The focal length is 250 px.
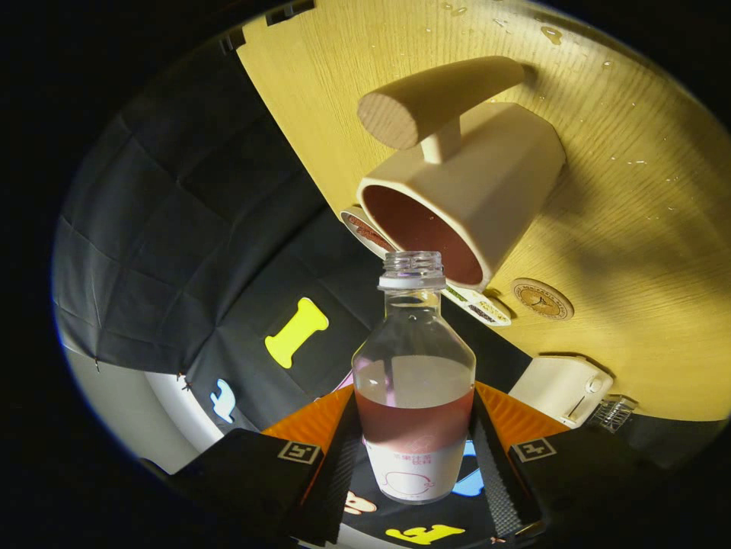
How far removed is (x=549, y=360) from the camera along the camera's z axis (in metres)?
0.344

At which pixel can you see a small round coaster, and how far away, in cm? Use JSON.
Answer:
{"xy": [542, 298], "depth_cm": 25.9}

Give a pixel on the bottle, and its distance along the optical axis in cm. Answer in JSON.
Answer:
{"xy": [413, 381], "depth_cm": 9.6}

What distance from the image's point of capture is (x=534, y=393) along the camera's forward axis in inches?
11.99

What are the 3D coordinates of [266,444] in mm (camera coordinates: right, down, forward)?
(-44, 73, 69)

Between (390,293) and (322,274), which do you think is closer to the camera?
(390,293)

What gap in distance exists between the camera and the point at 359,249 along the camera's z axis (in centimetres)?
87.8

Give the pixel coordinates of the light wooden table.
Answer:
(655, 229)

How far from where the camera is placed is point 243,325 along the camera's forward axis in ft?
3.124

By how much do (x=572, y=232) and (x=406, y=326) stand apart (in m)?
0.176

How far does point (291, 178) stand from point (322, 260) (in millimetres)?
389

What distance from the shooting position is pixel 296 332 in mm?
847

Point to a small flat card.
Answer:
(479, 306)

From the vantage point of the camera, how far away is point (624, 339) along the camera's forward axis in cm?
17.0

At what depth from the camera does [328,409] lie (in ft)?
0.360

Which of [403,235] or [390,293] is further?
[403,235]

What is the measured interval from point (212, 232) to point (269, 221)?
24.3 centimetres

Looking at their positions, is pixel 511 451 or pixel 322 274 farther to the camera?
pixel 322 274

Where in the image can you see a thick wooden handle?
[435,99]

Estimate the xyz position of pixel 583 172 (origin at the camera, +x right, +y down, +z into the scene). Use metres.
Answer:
(0.141, -0.085, 0.107)

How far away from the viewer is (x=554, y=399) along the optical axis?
0.250 m

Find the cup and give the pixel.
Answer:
[470,194]

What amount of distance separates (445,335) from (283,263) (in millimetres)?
953
